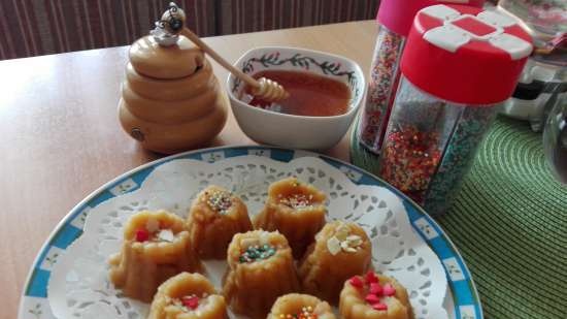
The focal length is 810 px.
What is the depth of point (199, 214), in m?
0.553
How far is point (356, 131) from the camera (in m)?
0.661
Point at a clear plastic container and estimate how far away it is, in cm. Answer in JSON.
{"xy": [448, 97], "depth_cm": 53.4}
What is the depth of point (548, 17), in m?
0.687
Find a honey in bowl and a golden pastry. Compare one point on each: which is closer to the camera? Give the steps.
Honey in bowl: at (306, 94), depth: about 63.9 cm
Golden pastry: at (152, 254), depth: about 52.2 cm
Comparison: 52.2 < 63.9
Closer to the camera: golden pastry
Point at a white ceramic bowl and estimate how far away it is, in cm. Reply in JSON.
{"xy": [291, 123], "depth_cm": 58.8}
